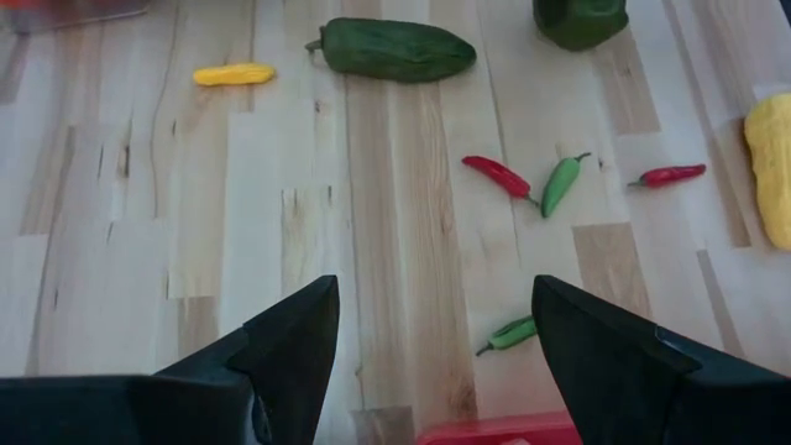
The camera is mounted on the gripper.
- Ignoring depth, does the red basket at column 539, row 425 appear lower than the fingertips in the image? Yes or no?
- yes
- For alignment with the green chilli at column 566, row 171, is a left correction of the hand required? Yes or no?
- no
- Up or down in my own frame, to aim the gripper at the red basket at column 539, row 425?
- down
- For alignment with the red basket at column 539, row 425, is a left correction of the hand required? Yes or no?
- no
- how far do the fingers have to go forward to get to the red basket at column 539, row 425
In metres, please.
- 0.08m
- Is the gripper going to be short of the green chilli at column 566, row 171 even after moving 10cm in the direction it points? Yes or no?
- yes
